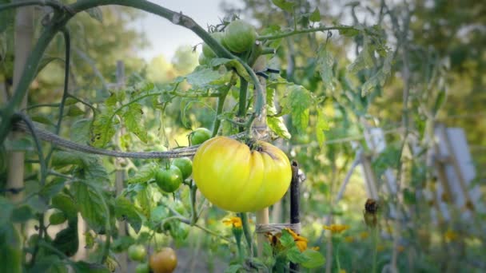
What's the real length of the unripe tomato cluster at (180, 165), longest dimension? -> 3.7 inches
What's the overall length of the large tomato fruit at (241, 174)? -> 4.0 inches
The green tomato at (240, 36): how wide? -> 1.4 inches
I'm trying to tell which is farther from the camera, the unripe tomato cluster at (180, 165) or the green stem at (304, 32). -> the unripe tomato cluster
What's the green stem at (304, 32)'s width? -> 0.2 inches
